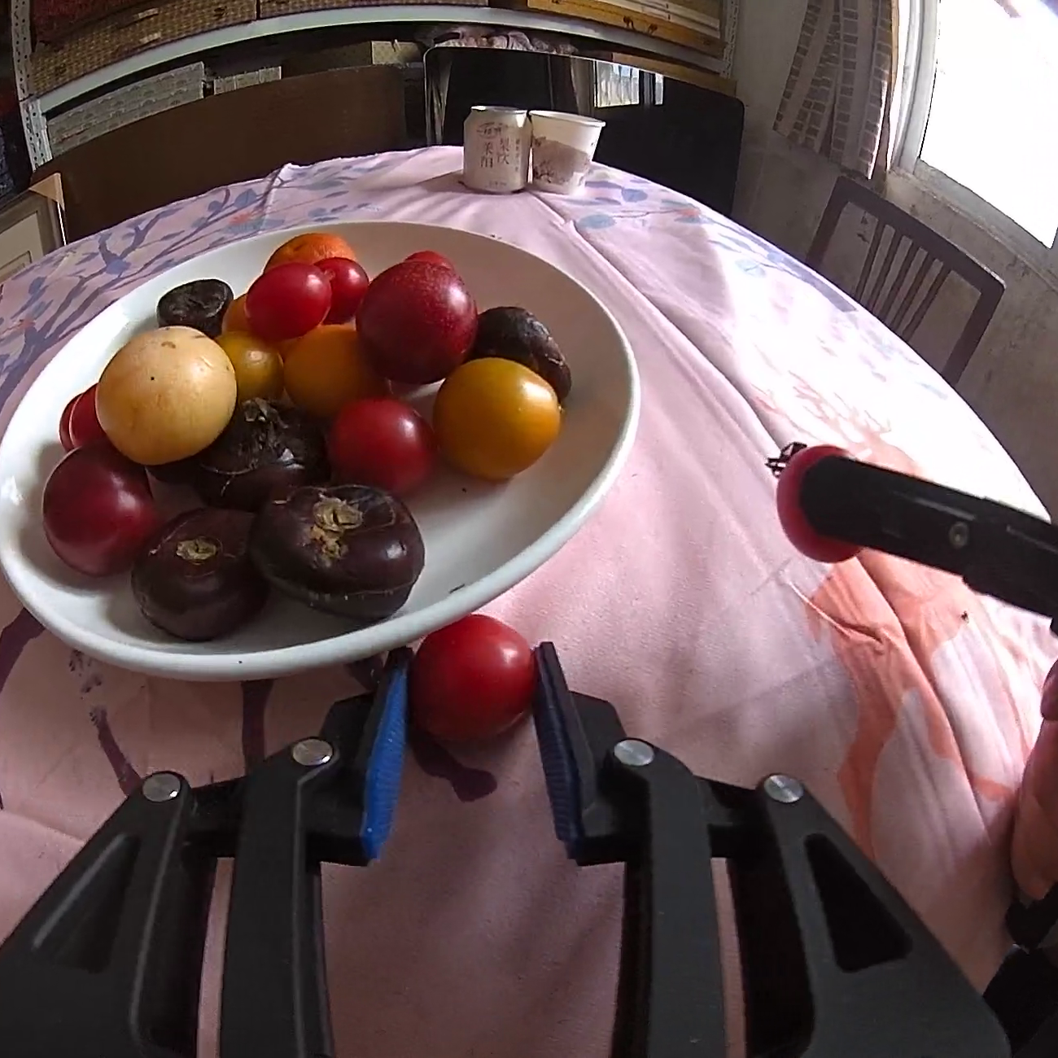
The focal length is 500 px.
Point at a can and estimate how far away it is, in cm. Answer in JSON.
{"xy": [495, 150], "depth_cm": 36.7}
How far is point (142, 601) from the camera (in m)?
0.108
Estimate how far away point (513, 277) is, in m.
0.220
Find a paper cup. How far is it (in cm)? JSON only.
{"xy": [563, 150], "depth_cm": 36.9}
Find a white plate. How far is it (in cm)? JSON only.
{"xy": [583, 496], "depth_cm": 12.4}
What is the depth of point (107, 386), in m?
0.106
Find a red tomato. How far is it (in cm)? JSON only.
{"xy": [473, 675], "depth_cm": 10.6}
